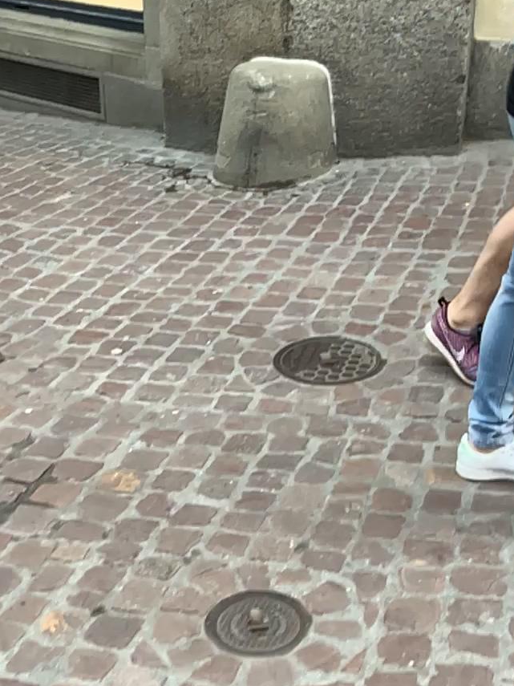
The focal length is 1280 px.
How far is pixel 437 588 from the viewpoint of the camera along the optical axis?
2.50 m

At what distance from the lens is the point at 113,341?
3.68 meters

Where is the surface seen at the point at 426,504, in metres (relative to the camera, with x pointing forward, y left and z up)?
(2.78, -0.36, -0.35)

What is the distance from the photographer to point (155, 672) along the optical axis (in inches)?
91.1

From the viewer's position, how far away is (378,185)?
4697mm

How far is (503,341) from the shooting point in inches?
110

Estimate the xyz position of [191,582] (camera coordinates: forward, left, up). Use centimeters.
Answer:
(258, 13, -49)

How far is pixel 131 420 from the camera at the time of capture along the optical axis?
127 inches

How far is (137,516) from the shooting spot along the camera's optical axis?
2.82 metres

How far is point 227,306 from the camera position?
385cm

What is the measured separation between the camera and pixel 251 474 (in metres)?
2.94
